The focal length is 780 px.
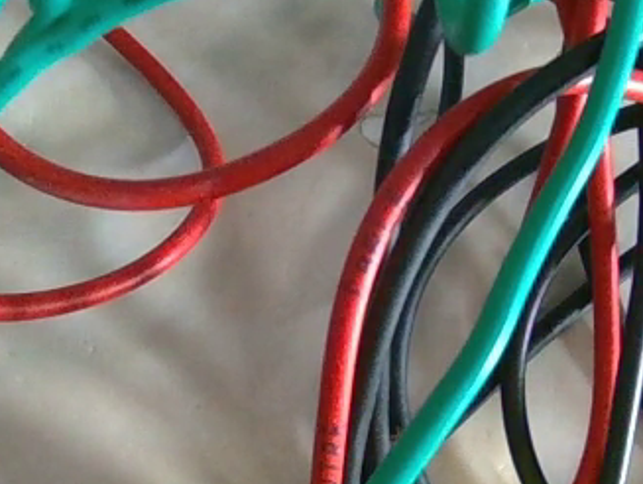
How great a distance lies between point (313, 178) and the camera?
0.116 meters

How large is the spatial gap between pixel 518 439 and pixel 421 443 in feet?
0.126

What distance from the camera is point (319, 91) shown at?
120 mm

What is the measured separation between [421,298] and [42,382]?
5.4 centimetres

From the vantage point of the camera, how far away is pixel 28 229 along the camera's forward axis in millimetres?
112

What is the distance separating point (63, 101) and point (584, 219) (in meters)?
0.078

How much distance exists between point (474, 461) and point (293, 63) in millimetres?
65

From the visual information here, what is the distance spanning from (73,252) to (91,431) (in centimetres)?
2.6

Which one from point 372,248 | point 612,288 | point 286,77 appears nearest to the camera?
point 372,248

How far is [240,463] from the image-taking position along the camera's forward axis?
0.339 feet

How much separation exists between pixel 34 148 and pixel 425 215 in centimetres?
6.6

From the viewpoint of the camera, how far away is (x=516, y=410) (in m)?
0.101

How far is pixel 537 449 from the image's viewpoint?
105mm

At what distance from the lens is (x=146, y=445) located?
10.3 centimetres

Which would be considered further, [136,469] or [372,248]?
[136,469]

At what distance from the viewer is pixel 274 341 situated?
4.27 inches

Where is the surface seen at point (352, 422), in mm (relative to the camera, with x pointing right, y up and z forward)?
(3, -18, 78)

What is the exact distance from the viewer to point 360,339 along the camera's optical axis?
7.9cm

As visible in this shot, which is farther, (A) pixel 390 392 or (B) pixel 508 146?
(B) pixel 508 146

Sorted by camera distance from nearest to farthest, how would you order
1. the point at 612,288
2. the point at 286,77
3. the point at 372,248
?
the point at 372,248 → the point at 612,288 → the point at 286,77

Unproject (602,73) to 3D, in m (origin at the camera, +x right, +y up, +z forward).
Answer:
(0.026, 0.015, 0.072)

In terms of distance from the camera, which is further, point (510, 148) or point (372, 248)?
point (510, 148)

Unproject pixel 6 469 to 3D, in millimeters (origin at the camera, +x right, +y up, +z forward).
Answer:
(-42, -30, 102)
